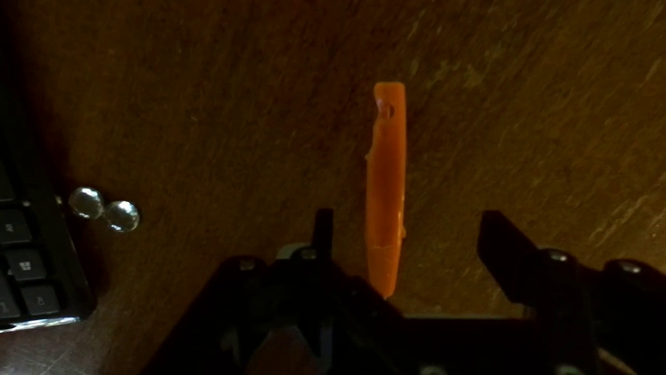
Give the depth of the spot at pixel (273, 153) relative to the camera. 20.9 cm
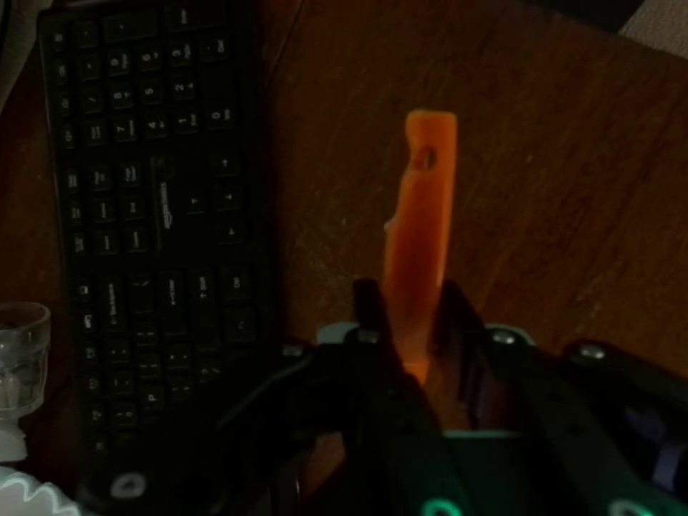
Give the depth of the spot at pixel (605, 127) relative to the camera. 27.2 cm
